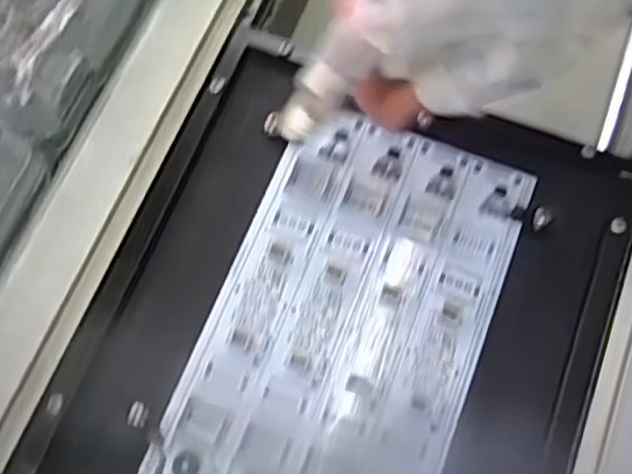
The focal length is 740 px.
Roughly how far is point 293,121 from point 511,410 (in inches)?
7.25

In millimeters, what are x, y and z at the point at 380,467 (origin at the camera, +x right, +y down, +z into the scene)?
(30, 107, 341)

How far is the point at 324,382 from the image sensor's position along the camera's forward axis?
1.159ft

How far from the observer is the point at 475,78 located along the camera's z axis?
0.309m

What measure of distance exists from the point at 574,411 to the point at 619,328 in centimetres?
5.0

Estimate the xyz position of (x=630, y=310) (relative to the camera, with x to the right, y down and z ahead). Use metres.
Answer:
(0.164, 0.038, 0.376)

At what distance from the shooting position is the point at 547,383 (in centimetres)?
37.4

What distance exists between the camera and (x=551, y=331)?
14.95 inches

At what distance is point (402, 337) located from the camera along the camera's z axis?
14.19 inches

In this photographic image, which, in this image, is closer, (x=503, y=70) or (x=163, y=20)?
(x=503, y=70)

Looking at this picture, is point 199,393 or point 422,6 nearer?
point 422,6

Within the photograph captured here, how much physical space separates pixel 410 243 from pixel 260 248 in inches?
3.01

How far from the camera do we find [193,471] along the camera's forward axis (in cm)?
34.2

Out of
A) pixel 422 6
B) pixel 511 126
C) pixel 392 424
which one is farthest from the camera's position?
pixel 511 126

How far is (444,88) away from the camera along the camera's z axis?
316 mm

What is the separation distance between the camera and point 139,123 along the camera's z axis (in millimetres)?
399

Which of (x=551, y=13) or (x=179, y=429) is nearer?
(x=551, y=13)

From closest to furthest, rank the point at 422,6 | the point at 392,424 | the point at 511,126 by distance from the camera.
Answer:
the point at 422,6
the point at 392,424
the point at 511,126

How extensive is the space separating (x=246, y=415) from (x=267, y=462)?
0.94 inches

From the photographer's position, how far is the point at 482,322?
363 millimetres

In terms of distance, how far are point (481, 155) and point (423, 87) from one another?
0.089 meters

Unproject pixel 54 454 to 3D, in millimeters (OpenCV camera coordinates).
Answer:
(-117, 98, 338)

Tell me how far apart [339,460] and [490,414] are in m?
0.085
